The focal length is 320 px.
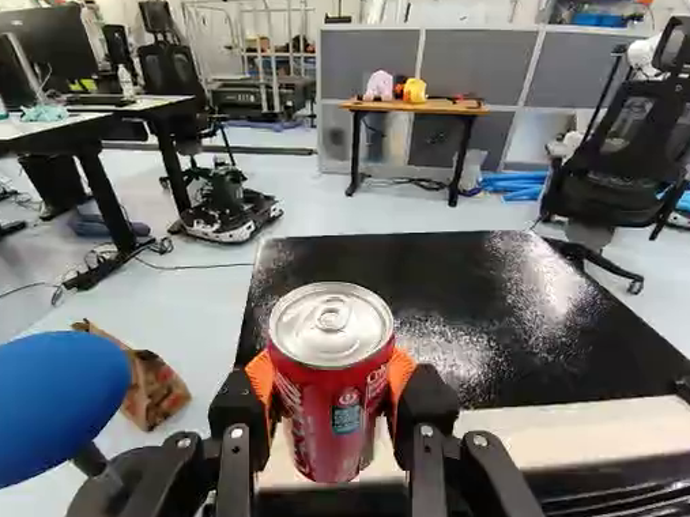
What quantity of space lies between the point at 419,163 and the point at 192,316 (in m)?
2.429

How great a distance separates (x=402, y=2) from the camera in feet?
10.894

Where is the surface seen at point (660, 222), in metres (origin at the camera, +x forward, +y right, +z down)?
(1.692, 1.560, -0.172)

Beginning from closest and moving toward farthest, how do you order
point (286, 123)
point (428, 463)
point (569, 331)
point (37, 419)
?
1. point (428, 463)
2. point (569, 331)
3. point (37, 419)
4. point (286, 123)

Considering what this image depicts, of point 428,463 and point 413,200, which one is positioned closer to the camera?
point 428,463

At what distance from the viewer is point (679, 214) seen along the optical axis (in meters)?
2.559

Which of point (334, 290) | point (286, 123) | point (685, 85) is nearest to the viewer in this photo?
point (334, 290)

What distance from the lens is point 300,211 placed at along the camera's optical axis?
2624 mm

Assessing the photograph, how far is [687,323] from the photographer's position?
5.277 ft

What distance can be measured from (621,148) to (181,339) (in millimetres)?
2129

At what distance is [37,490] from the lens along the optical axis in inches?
32.32

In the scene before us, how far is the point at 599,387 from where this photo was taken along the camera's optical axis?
0.301 metres

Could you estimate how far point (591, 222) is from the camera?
1.792 meters

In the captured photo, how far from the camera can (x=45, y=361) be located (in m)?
0.528

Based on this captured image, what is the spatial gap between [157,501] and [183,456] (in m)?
0.017

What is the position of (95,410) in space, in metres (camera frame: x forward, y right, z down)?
(0.486, -0.410, 0.248)

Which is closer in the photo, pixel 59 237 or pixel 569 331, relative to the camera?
pixel 569 331

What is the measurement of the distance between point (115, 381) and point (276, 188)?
105.66 inches

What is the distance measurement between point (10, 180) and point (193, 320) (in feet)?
11.308

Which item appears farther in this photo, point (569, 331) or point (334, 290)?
point (569, 331)

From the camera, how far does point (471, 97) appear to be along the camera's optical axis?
2.858m

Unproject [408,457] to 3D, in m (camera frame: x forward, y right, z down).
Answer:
(0.115, 0.024, 0.075)

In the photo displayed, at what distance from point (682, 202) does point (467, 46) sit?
6.558 feet
